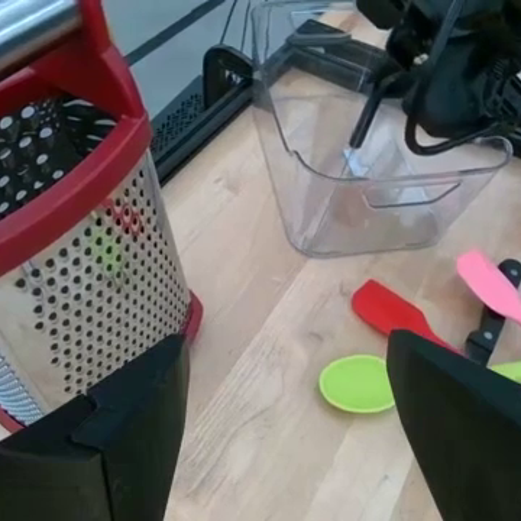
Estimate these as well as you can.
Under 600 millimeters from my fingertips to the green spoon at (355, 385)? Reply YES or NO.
YES

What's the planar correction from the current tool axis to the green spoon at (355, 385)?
right: 72 millimeters, down: 143 millimeters

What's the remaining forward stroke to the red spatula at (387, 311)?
254 millimeters

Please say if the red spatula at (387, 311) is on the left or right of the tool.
right

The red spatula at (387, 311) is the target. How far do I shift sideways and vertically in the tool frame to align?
right: 109 millimeters, down: 113 millimeters

